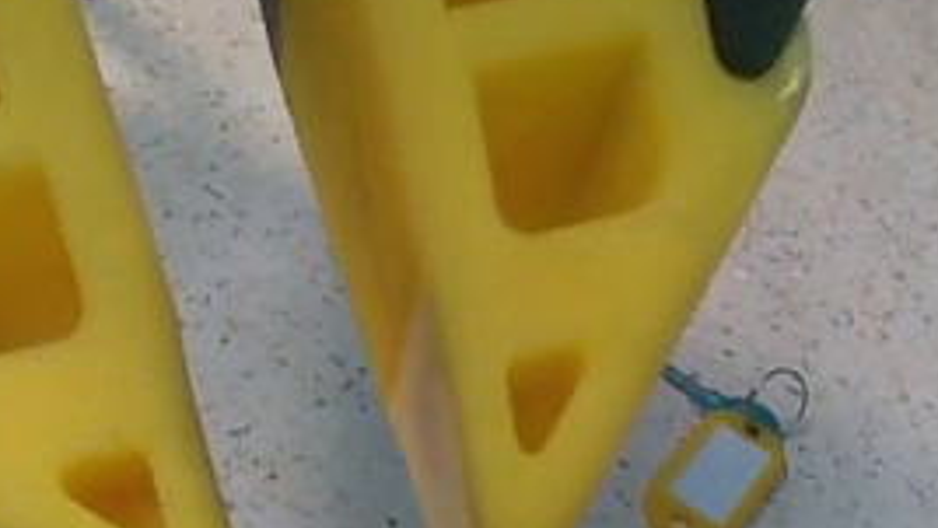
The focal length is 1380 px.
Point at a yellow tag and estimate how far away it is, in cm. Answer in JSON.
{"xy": [719, 477], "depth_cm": 31.5}
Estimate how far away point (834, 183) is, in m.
0.418
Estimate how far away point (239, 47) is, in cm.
39.3
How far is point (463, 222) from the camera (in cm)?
7.9
